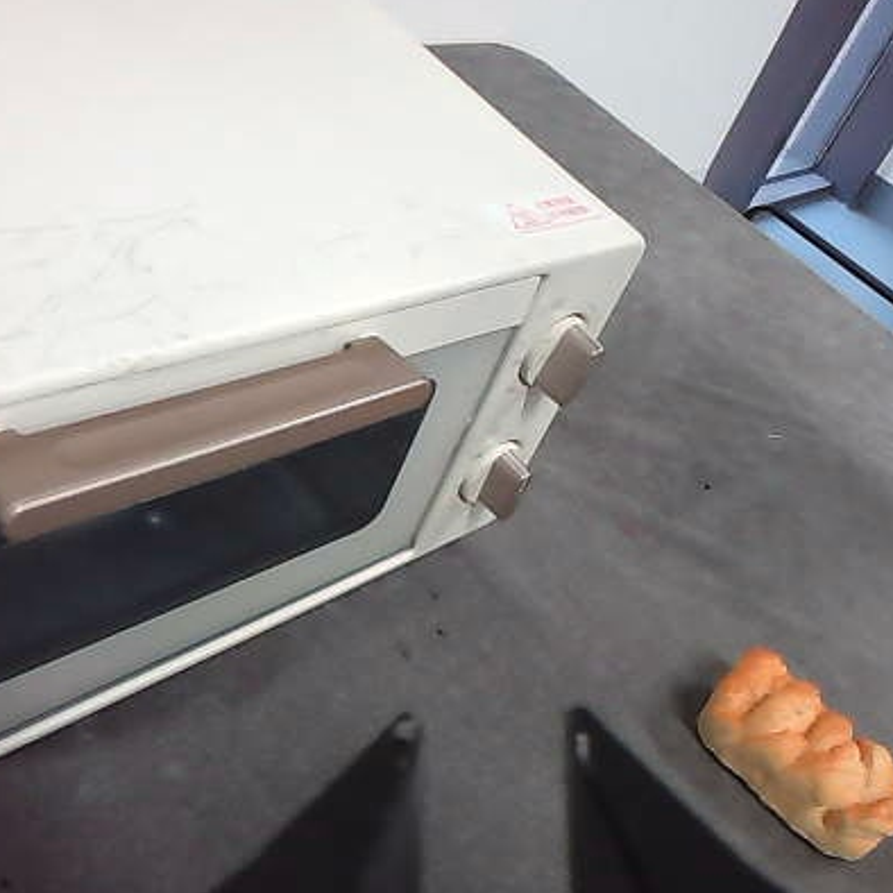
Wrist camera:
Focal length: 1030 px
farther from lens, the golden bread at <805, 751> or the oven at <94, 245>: The golden bread.
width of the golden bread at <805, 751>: 5.8cm.
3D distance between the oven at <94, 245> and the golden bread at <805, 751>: 37.6cm.
